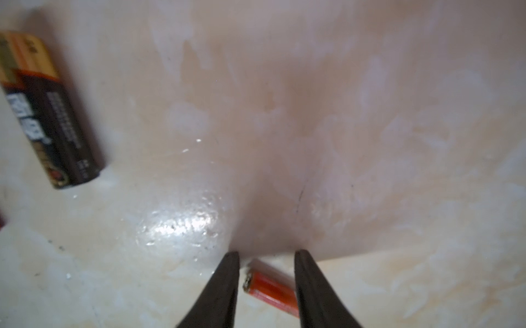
the box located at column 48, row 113 lateral offset from the fingertips (mm) = left by 77
the orange battery lateral offset from the fingertips (mm) = right by 3
Cam view up-or-down from the gripper's centerline for the orange battery = down
Wrist-cam up/down from the gripper's centerline toward the box = up
